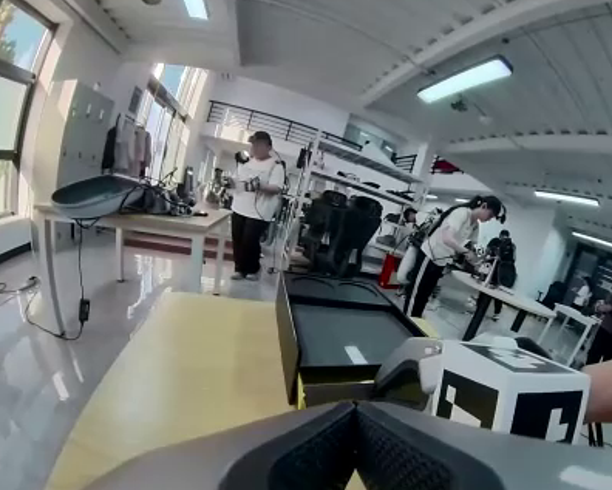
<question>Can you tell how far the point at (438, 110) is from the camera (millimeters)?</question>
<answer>The depth is 7411 mm.</answer>
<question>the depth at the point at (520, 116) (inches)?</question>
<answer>Maybe 209 in.</answer>
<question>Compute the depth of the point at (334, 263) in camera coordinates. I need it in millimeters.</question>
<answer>Approximately 5344 mm.</answer>
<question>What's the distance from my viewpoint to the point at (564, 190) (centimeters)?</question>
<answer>Roughly 703 cm from the viewpoint.</answer>
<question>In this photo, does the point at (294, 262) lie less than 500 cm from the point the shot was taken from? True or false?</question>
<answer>False</answer>
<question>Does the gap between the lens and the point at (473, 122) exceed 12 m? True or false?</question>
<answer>False</answer>
